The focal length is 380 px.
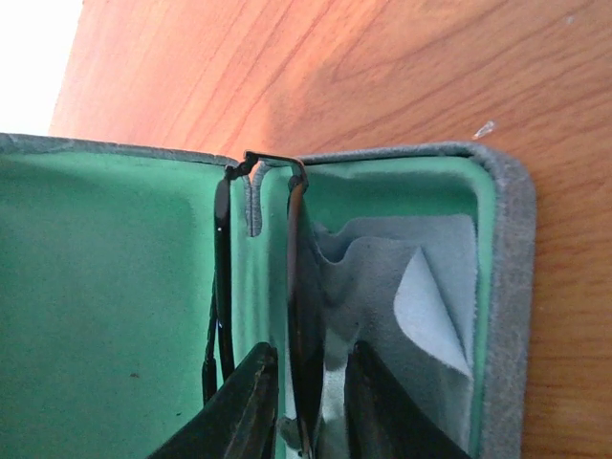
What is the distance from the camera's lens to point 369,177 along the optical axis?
8.4 centimetres

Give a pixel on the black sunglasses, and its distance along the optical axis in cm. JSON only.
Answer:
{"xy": [304, 277], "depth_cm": 8.4}

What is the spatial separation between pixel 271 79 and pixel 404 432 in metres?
0.104

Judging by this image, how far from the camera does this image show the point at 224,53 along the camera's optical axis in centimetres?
14.0

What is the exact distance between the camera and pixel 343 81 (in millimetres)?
97

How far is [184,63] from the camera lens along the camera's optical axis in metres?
0.164

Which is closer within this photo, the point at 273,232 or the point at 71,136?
the point at 273,232

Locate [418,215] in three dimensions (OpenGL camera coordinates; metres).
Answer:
(0.024, 0.003, -0.079)

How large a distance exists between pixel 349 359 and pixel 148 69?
0.600 feet

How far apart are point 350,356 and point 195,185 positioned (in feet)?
0.186

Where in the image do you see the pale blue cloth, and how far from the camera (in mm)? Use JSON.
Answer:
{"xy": [421, 297], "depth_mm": 76}

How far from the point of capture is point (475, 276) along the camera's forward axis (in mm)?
69

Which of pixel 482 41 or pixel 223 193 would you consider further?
pixel 223 193

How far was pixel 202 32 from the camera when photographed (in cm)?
15.1

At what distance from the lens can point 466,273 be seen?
7.0 cm

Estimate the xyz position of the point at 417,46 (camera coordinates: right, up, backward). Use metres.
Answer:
(0.024, 0.040, -0.081)

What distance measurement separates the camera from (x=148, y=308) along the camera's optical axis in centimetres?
9.2

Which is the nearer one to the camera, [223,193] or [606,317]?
[606,317]
